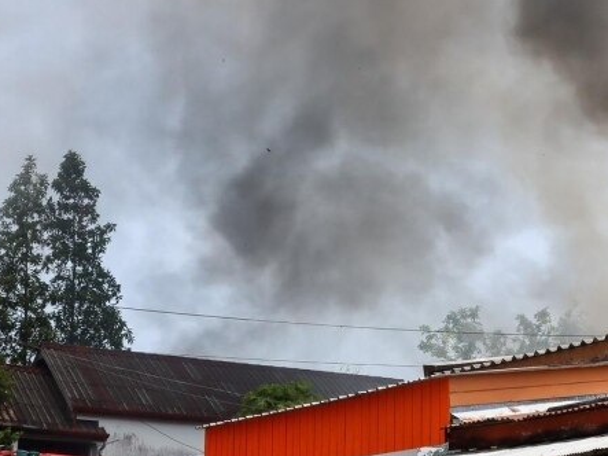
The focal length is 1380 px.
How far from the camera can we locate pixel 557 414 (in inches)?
509

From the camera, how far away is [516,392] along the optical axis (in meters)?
15.1

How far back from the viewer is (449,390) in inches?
561

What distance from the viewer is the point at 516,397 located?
595 inches

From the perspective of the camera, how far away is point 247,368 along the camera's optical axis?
51827 mm

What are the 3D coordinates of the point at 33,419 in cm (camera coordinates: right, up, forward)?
(-810, -577, 4236)

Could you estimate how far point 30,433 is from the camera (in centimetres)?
4110

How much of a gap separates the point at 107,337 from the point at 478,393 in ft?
154

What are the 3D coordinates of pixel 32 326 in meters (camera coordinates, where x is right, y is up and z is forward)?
(-11.18, -4.07, 58.20)

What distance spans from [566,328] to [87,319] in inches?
1051

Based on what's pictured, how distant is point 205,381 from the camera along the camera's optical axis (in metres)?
49.4

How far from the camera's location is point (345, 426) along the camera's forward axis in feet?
52.1

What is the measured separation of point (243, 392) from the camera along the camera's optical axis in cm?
5036

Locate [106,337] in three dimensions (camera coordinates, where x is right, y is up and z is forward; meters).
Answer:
(-8.44, -4.70, 60.20)

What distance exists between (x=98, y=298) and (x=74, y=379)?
15420 millimetres
